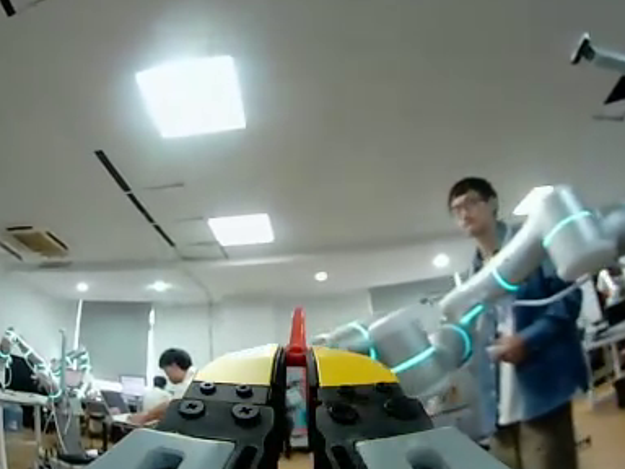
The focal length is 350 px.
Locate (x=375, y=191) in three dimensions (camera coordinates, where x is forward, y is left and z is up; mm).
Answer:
(3166, -586, 396)

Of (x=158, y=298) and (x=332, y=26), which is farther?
(x=158, y=298)

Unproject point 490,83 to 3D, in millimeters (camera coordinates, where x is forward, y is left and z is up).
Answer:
(2025, -1270, 1024)

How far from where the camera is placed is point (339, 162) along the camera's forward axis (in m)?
2.70

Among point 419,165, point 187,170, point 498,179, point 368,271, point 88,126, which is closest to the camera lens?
point 88,126

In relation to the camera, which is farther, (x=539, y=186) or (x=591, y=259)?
(x=539, y=186)

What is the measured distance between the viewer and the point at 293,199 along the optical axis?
313.1 cm

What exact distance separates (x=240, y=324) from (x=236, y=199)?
9.408 ft

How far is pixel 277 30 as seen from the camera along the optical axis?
5.125ft

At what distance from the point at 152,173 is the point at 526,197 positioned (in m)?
4.14

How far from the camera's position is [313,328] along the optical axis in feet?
17.03

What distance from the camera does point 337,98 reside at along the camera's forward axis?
81.99 inches

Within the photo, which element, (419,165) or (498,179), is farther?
(498,179)

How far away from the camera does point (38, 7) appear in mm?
1051

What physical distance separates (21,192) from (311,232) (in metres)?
3.08

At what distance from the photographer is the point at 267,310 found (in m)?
5.32

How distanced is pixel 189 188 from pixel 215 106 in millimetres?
1021

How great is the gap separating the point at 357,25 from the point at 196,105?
1056mm

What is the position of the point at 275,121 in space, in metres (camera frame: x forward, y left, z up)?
(2.197, 0.242, 0.749)

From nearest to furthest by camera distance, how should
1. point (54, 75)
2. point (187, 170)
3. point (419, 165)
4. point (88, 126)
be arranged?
point (54, 75) < point (88, 126) < point (187, 170) < point (419, 165)

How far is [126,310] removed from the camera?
210.73 inches

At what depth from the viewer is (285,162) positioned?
261.6 centimetres

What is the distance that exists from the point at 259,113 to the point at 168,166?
0.89m
